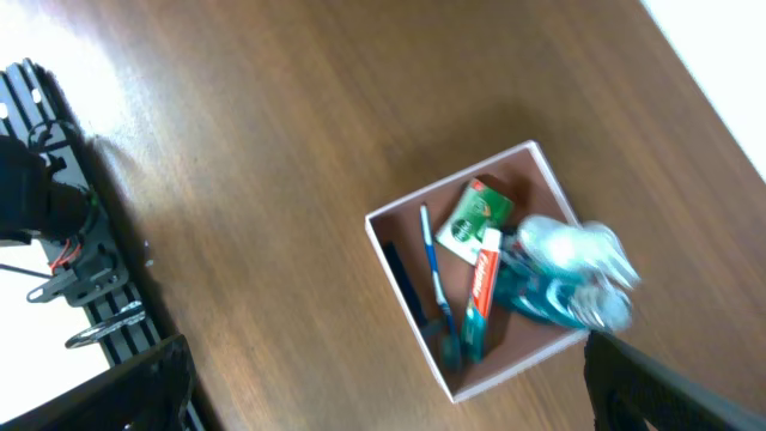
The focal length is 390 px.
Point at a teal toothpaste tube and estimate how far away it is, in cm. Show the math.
Location: (487, 262)
Edges: (469, 357), (492, 229)
Apparent size = sqrt((492 - 469)^2 + (357 - 229)^2) = 130 px
True size ≈ 14.5 cm
Depth = focal length * true size / apparent size = 390 * 14.5 / 130 = 43.5 cm
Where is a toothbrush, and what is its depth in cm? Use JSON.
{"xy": [450, 341], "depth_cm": 44.6}
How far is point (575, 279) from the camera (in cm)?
33.4
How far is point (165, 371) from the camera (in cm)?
8.4
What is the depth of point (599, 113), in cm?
51.0
